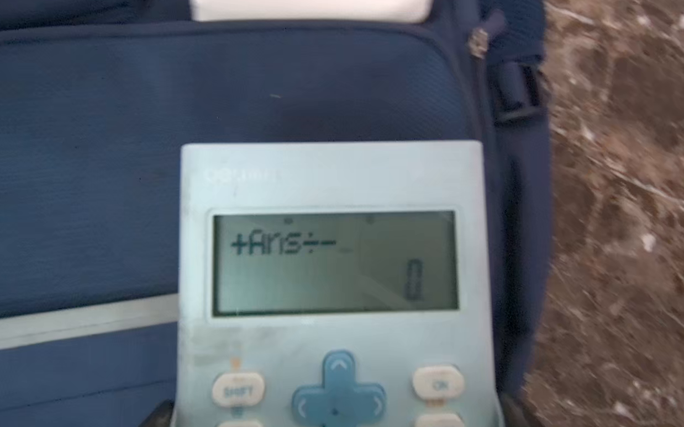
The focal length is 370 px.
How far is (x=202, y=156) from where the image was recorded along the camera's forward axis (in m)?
0.089

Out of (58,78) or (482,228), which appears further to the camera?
(58,78)

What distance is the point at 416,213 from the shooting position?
92 millimetres

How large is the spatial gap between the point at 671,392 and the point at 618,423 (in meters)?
0.040

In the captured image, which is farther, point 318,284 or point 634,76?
point 634,76

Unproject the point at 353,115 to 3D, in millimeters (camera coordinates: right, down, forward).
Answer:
(5, -40, 157)

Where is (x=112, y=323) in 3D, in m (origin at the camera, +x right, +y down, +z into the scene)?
(-0.082, 0.036, 0.134)

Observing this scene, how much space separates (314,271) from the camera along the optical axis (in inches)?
3.54

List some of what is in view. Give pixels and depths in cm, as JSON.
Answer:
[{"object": "pale-blue calculator", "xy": [333, 309], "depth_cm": 9.0}]

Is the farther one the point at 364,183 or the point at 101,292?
the point at 101,292

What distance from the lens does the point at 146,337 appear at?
13.6 centimetres

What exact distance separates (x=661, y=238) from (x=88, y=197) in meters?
0.332

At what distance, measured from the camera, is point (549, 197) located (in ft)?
0.683

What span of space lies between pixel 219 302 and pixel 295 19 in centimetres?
12.0

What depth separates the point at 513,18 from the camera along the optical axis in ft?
0.707

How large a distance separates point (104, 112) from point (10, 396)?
96 mm

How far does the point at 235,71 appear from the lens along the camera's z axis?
147 mm

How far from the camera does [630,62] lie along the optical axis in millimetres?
277
